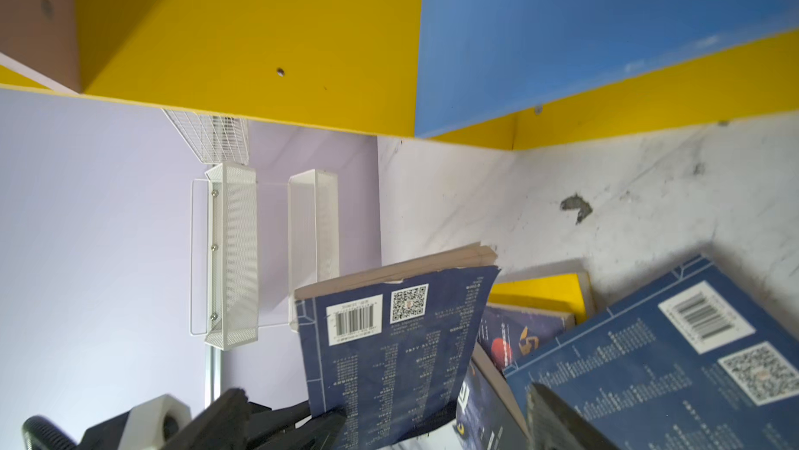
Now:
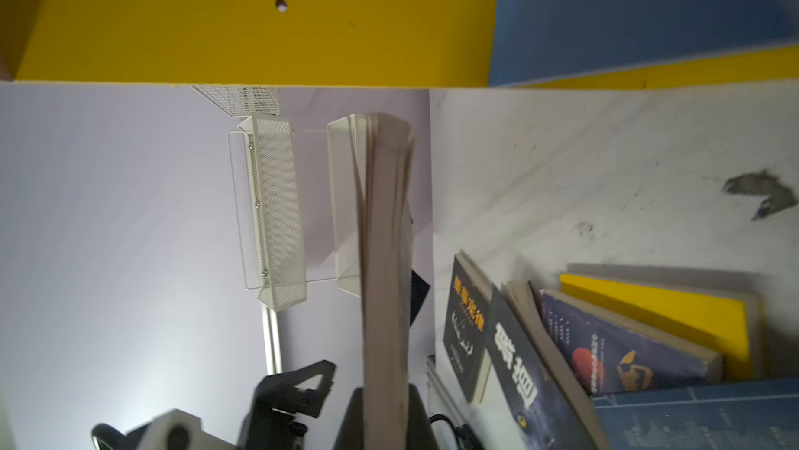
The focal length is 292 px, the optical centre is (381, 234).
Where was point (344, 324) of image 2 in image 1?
[294, 373]
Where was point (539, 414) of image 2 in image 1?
[472, 411]
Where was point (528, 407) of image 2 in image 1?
[464, 410]
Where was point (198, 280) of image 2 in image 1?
[137, 326]
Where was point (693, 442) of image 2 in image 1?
[563, 377]
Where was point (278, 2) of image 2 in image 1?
[278, 70]
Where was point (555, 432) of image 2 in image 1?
[484, 420]
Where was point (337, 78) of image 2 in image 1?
[313, 120]
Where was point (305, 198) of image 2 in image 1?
[263, 244]
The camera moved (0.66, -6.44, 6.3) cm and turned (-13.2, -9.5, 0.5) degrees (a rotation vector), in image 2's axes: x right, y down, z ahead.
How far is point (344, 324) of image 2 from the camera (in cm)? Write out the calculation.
Same point in image 1: (294, 373)
Lens distortion: small, but non-square pixels can throw off triangulation
Estimated depth: about 72.1 cm
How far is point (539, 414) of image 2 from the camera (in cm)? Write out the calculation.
Same point in image 1: (472, 411)
Lens distortion: small, but non-square pixels can throw off triangulation
Estimated depth: about 32.2 cm
